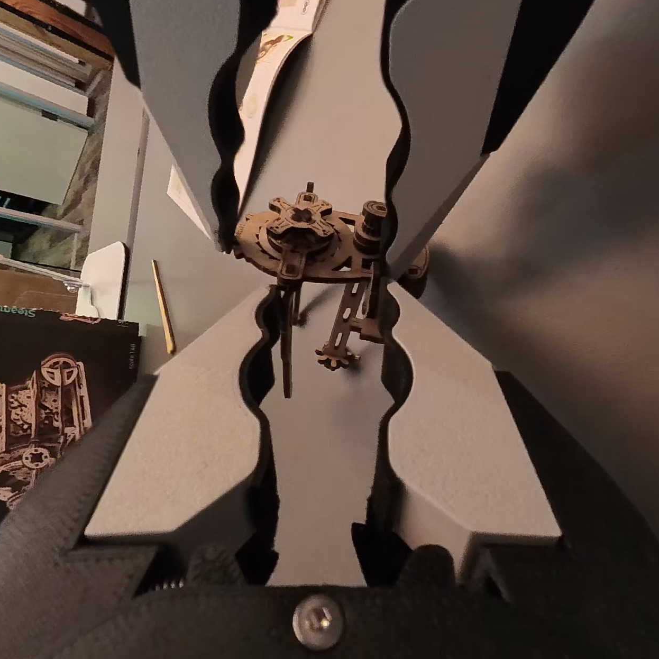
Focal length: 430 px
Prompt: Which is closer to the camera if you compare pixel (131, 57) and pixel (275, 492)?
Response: pixel (131, 57)

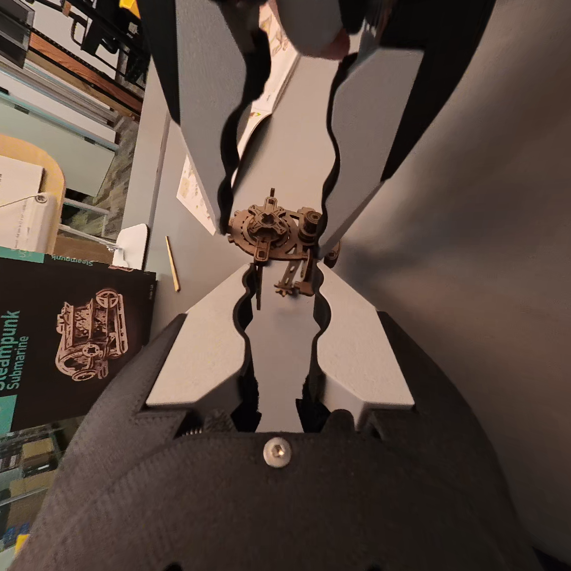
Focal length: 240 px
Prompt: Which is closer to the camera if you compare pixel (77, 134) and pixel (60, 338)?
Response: pixel (60, 338)

